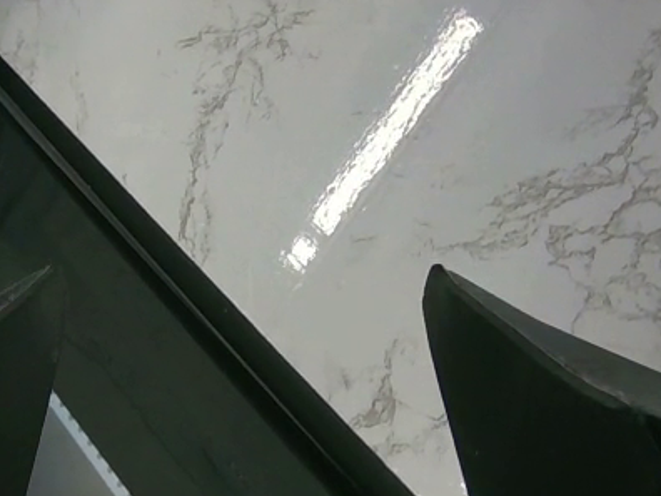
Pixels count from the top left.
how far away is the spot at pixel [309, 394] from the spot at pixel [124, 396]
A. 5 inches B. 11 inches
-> A
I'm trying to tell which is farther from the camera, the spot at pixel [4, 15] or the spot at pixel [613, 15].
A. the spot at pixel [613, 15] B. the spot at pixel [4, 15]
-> B
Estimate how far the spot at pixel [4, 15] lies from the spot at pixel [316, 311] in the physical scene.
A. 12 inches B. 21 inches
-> A
